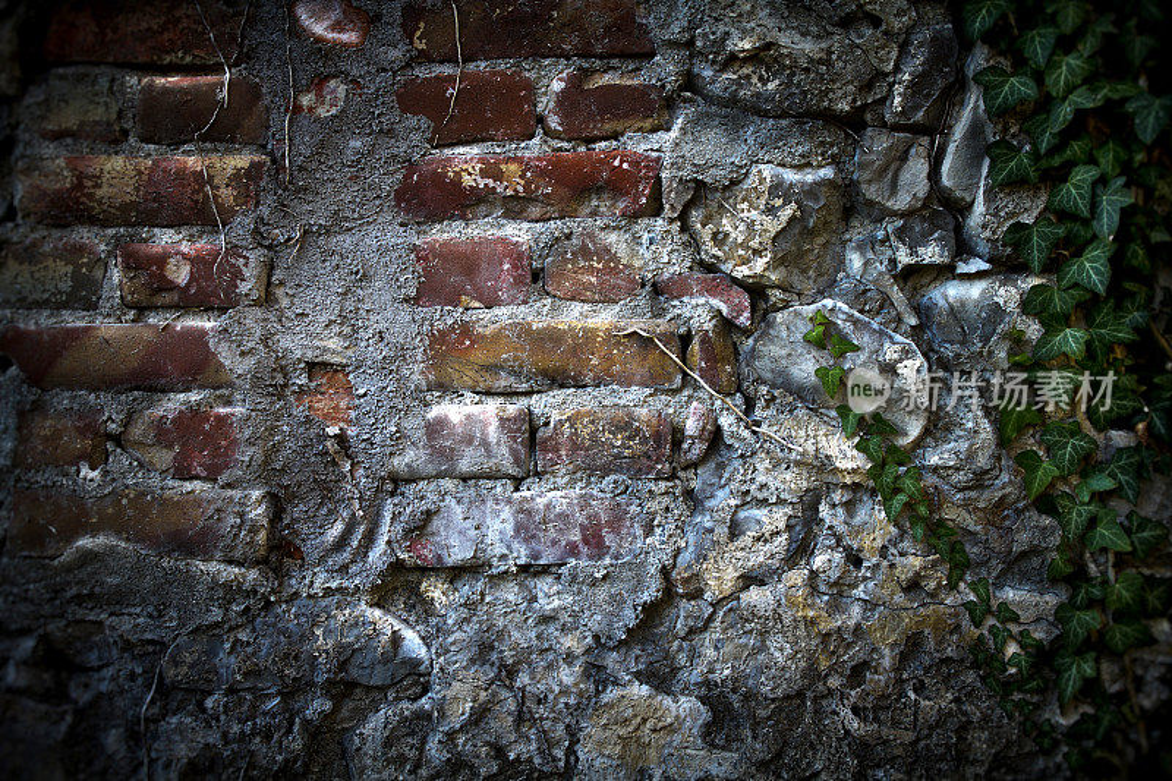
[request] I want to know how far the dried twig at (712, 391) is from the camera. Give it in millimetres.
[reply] In camera coordinates, the dried twig at (712, 391) has a depth of 691mm.
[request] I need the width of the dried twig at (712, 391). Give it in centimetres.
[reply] Width-wise, the dried twig at (712, 391) comes in at 0.5cm.
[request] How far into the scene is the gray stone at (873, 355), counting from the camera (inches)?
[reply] From the viewpoint of this photo, the gray stone at (873, 355) is 27.0in away.
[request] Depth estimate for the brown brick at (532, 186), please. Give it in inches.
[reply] The range from the camera to the brown brick at (532, 186) is 27.0in.
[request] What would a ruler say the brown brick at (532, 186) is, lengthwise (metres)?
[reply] The maximum extent of the brown brick at (532, 186) is roughly 0.240m.
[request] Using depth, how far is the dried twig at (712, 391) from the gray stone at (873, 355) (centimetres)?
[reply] The distance separating the dried twig at (712, 391) and the gray stone at (873, 355) is roughly 14.9cm.
